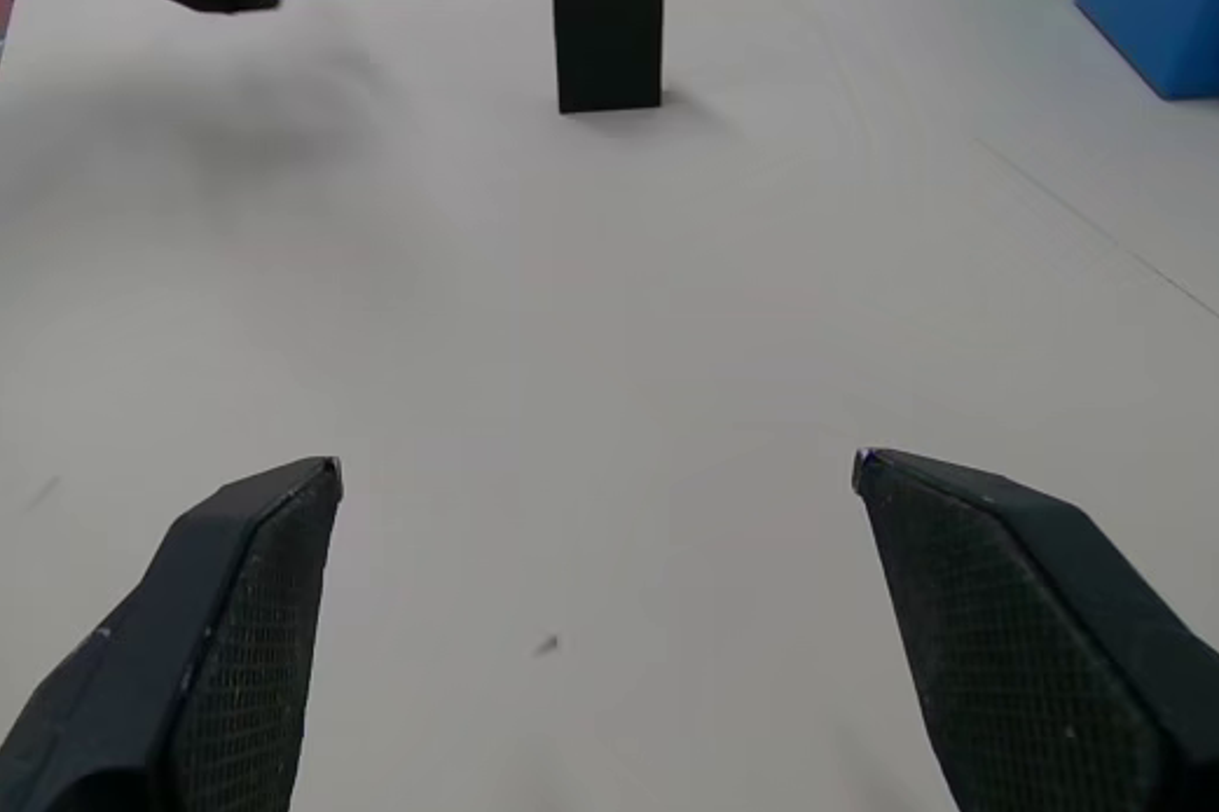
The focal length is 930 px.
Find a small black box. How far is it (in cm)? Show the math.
Location: (609, 3)
Endpoints: (555, 39), (660, 34)
Span in pixels = √((660 - 555)² + (39 - 34)²) = 105 px
Actual span ≈ 4.2 cm
Depth = focal length · actual span / span in pixels = 930 · 4.2 / 105 = 37.2 cm
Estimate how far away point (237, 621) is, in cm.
6.9
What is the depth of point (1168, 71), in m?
0.355
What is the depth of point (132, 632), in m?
0.066
